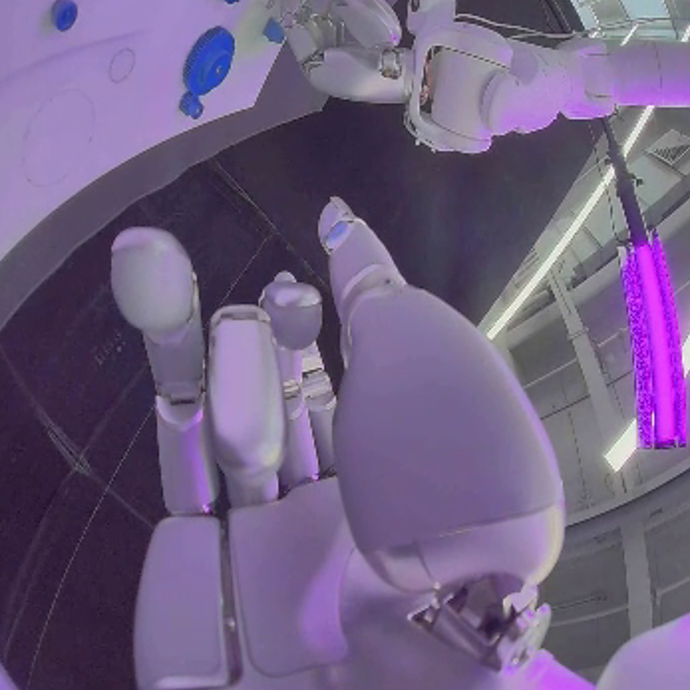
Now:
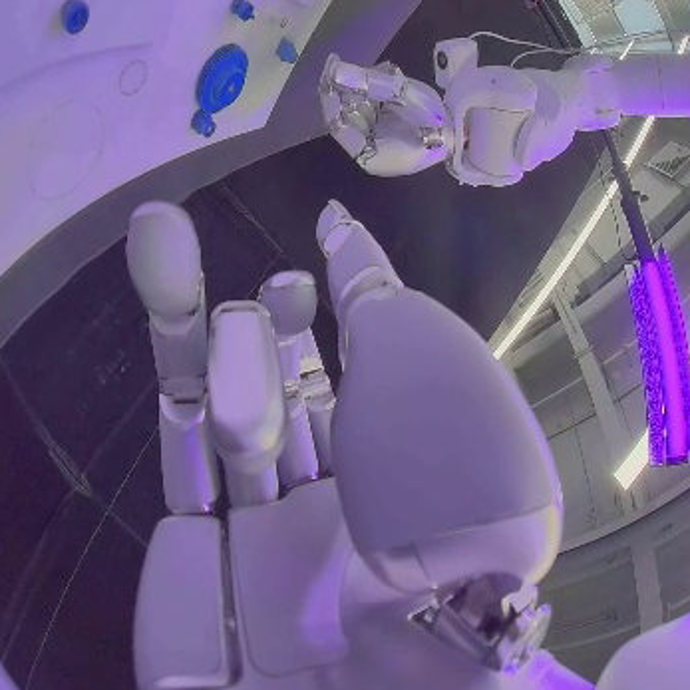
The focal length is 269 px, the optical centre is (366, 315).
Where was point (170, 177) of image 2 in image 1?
[160, 158]
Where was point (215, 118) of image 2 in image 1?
[203, 99]
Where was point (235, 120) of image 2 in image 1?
[224, 100]
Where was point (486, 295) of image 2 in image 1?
[481, 272]
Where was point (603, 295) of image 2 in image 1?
[599, 278]
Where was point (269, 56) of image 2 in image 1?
[256, 37]
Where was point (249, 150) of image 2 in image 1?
[239, 128]
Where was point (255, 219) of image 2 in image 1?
[249, 196]
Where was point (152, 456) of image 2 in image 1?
[148, 433]
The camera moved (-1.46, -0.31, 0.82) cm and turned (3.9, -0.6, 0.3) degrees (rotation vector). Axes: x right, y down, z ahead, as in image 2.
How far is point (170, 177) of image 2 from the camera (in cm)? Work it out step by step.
Same point in image 1: (160, 158)
Lens distortion: too large to triangulate
Depth by eye: about 25.0 cm
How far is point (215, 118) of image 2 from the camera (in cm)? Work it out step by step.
Same point in image 1: (203, 99)
Lens distortion: too large to triangulate
Depth by eye: about 25.5 cm
